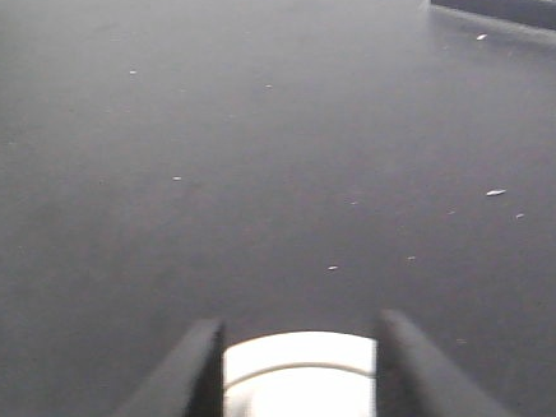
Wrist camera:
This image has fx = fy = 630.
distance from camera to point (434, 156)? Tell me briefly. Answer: Depth: 36.2 centimetres.
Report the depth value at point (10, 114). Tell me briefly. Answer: Roughly 45.3 centimetres from the viewpoint.
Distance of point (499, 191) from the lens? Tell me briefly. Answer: It's roughly 32.8 centimetres from the lens.
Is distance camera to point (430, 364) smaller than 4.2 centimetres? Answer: No.
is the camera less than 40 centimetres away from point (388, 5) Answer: No.
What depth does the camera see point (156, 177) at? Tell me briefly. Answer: Looks like 36.8 centimetres.
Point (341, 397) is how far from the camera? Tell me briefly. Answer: Its depth is about 11.2 centimetres.
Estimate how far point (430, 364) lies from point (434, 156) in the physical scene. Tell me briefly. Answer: Roughly 27.6 centimetres.
